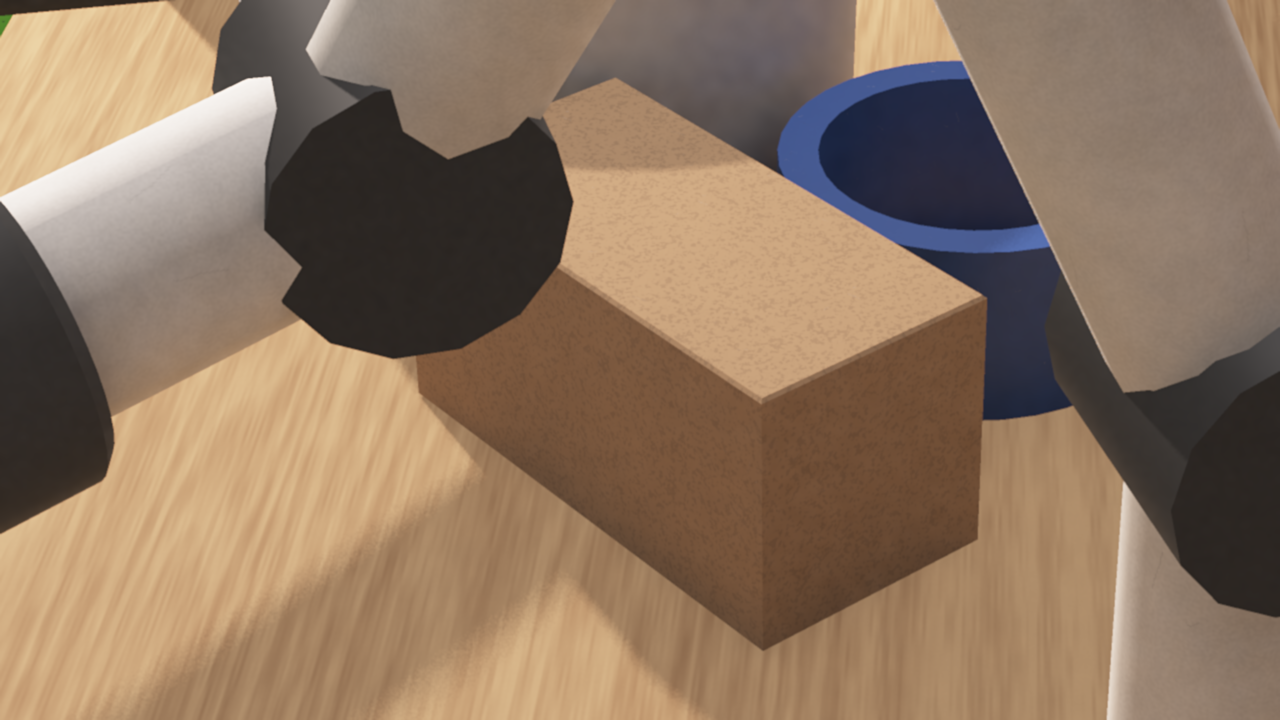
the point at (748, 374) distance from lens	68.3 cm.
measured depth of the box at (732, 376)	68.2 cm.
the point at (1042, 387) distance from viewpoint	78.2 cm.
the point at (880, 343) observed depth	69.2 cm.
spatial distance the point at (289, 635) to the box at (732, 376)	12.0 cm.
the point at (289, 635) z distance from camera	72.1 cm.
